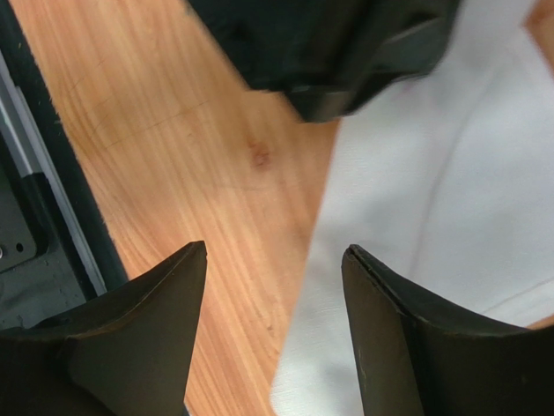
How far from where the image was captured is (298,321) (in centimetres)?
22.0

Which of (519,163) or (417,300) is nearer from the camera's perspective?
(417,300)

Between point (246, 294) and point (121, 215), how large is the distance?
3.70 inches

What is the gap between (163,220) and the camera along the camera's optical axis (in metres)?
0.23

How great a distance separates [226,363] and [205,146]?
0.14m

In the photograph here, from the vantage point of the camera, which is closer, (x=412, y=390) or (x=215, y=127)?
(x=412, y=390)

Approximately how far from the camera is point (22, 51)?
9.61 inches

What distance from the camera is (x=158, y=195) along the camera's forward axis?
23.0 centimetres

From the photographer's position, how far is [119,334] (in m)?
0.07

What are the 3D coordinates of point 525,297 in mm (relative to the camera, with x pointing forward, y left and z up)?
(183, -120, -43)

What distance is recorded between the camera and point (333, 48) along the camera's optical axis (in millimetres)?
79

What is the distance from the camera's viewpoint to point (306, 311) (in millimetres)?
217

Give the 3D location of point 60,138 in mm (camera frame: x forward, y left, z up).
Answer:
(246, 142, 45)

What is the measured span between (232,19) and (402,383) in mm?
88

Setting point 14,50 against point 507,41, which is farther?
point 14,50

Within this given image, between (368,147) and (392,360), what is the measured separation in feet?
0.42

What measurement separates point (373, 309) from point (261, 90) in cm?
6.1

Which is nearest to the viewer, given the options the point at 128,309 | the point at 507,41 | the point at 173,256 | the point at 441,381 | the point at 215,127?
the point at 441,381

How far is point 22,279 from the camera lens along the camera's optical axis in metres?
0.27

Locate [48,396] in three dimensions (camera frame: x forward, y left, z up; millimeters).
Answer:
(53, 32, -27)

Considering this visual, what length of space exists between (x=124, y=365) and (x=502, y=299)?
0.595 ft

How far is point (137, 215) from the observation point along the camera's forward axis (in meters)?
0.24

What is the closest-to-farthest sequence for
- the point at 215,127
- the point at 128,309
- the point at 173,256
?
1. the point at 128,309
2. the point at 173,256
3. the point at 215,127
